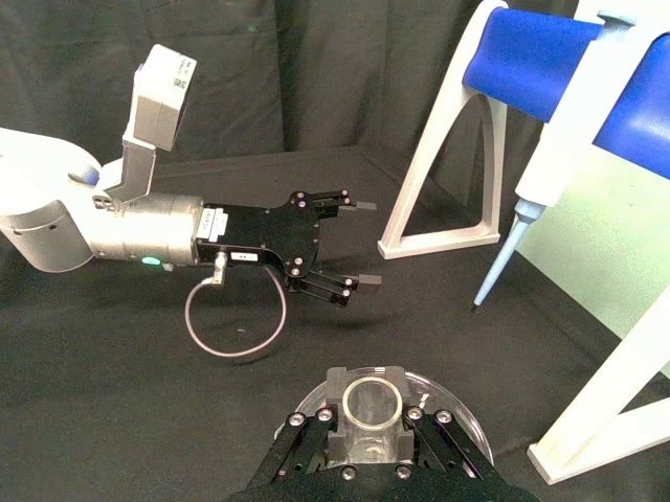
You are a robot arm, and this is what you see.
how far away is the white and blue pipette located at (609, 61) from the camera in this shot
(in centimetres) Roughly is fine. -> approx. 24 cm
